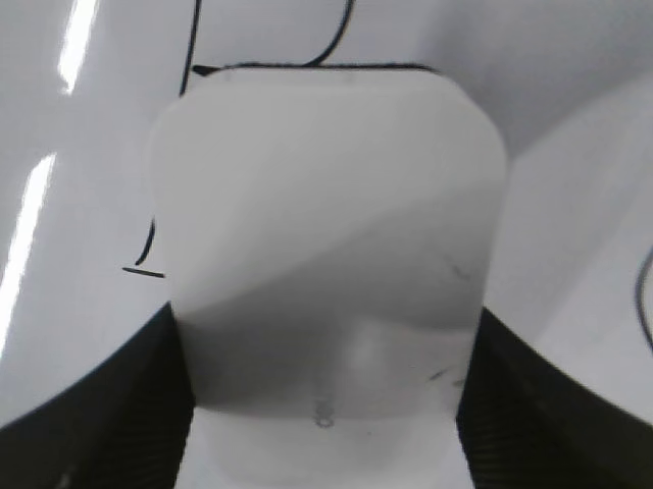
Compute the depth of the spot at pixel (386, 408) in camera coordinates. Report lengths in inches. Reply in plain English.
Answer:
The distance from the camera to the spot at pixel (386, 408) comes out to 4.5 in.
Answer this for the image: the eraser @ (327, 234) closer to the camera than the spot at pixel (417, 449)? Return a boolean.
Answer:
true
what is distance of the spot at pixel (41, 239) to the camera
Report lengths in inches. Reply in plain English.
Answer:
The image puts the spot at pixel (41, 239) at a depth of 7.5 in.
